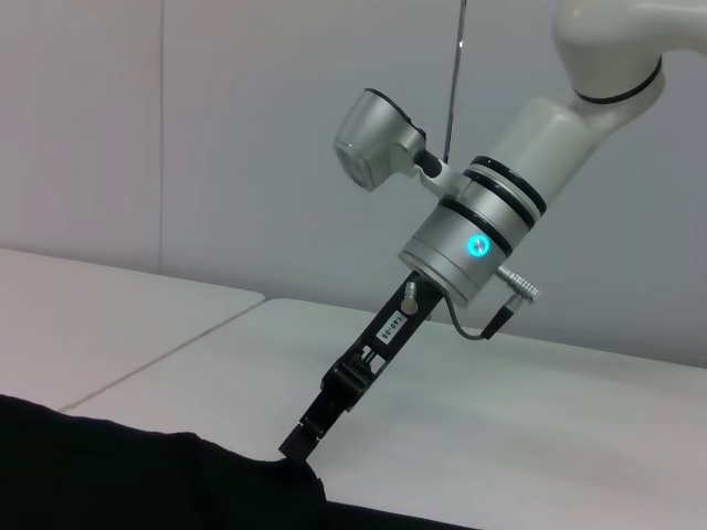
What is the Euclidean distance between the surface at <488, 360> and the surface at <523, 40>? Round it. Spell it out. thirty-six centimetres
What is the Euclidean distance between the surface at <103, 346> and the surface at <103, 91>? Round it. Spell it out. forty centimetres
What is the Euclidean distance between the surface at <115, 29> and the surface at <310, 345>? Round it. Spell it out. fifty centimetres
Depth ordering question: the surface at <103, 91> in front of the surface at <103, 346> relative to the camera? no
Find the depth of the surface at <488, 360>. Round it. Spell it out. seventy centimetres
